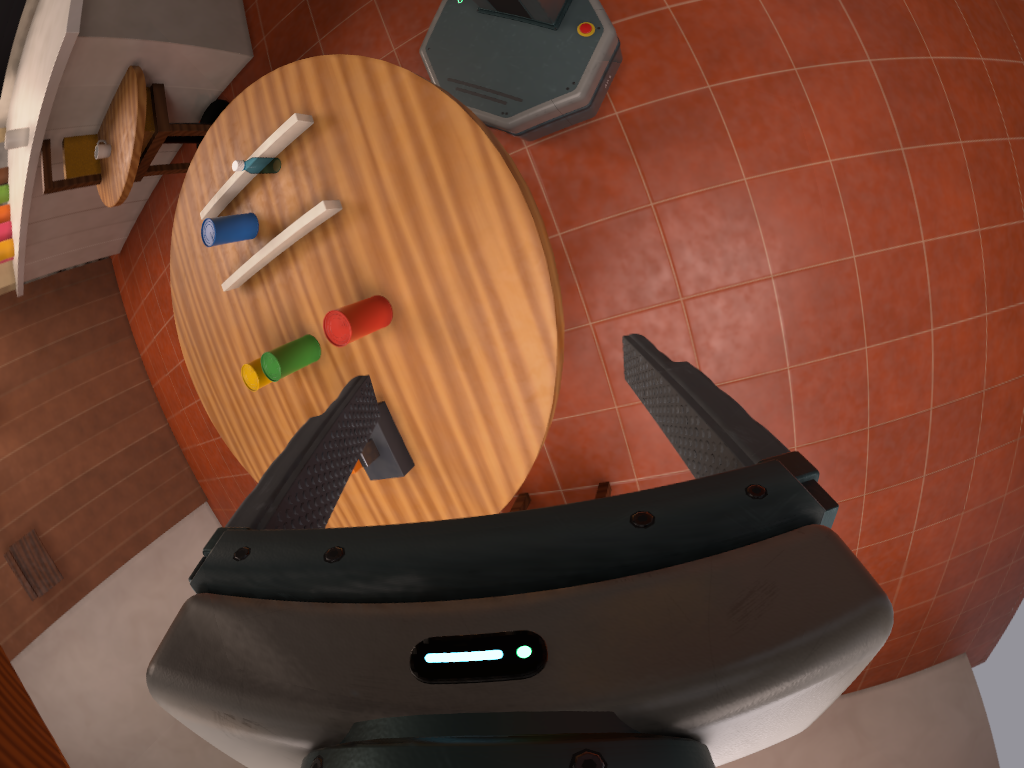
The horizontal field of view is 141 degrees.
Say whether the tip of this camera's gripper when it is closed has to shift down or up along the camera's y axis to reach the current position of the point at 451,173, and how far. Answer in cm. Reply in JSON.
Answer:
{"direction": "up", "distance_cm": 32.4}

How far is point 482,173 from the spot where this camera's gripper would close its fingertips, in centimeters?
48.4

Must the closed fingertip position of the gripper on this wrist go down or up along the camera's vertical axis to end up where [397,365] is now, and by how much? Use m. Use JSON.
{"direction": "up", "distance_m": 0.031}

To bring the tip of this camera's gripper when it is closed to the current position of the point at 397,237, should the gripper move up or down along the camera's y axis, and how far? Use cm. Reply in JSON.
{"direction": "up", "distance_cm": 24.4}

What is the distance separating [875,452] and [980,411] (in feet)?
1.927

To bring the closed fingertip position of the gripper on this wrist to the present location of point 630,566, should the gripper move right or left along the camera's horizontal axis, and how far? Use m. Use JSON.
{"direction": "right", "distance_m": 0.026}

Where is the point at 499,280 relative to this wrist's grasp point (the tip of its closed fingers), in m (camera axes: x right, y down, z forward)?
(-0.012, -0.156, 0.423)

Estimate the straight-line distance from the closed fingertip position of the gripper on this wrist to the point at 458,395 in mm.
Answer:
535

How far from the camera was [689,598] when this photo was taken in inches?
2.02

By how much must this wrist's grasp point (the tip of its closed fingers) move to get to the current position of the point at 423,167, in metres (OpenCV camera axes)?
(-0.135, -0.344, 0.390)

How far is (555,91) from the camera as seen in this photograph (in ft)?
2.995

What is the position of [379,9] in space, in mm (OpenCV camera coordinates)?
(-534, -1510, 1140)

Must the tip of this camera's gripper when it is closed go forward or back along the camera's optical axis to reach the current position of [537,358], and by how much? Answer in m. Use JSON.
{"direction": "forward", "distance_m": 0.452}

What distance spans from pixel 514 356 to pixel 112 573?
3860 mm

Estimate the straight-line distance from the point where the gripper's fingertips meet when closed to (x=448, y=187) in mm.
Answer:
503

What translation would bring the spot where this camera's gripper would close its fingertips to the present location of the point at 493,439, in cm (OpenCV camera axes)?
(-2.6, 10.4, 53.8)

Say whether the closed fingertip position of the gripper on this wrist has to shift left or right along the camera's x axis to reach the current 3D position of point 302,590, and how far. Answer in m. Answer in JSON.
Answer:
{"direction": "left", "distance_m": 0.031}

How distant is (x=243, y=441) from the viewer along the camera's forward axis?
106.1 cm

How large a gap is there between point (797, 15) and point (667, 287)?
3.639ft

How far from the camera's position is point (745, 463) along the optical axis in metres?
0.095
